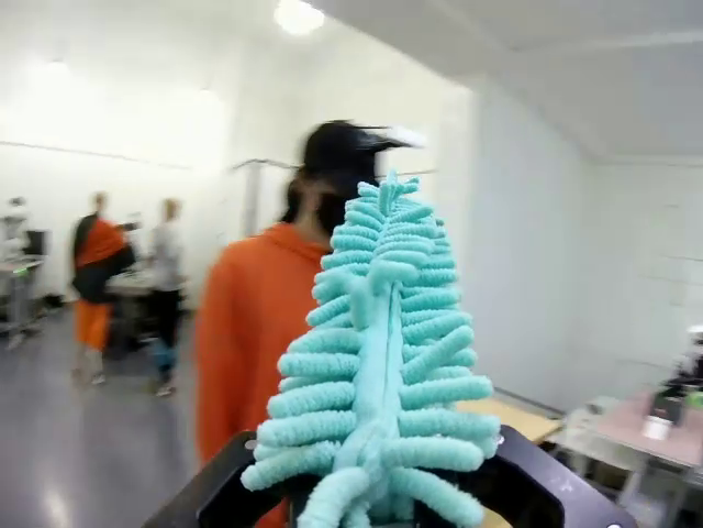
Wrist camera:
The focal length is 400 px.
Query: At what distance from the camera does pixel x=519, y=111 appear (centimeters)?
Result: 230.8
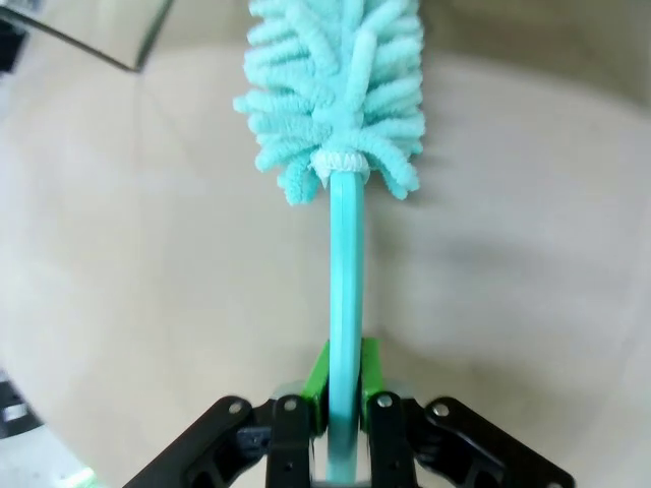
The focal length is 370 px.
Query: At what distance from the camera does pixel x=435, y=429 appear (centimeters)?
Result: 9.0
